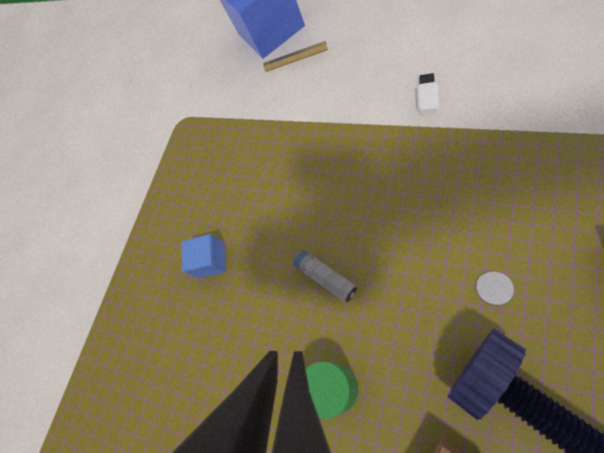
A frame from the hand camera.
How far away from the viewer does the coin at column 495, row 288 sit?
24.8 cm
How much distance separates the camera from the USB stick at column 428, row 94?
30.9 cm
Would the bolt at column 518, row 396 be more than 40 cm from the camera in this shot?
Nope
